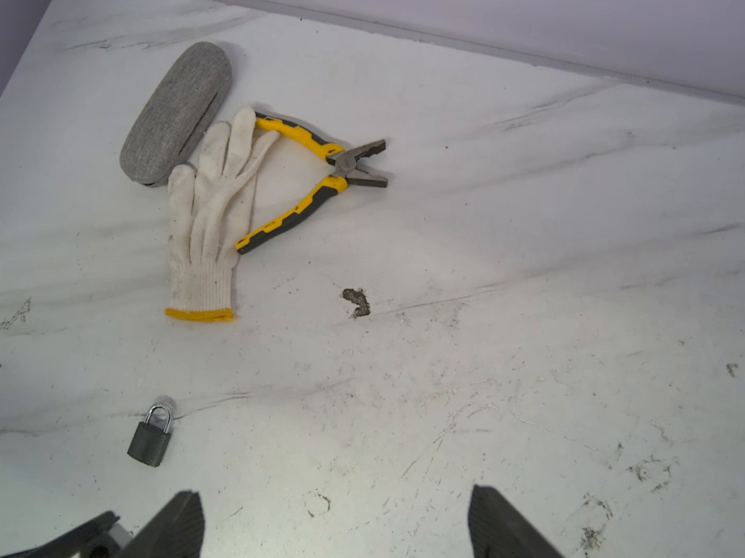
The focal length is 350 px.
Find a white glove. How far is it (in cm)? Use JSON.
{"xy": [214, 195], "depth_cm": 35.3}
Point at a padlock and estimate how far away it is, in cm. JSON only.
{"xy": [151, 438], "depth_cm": 32.6}
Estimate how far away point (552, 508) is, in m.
0.28
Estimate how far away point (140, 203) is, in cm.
39.1
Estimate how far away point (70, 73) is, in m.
0.45
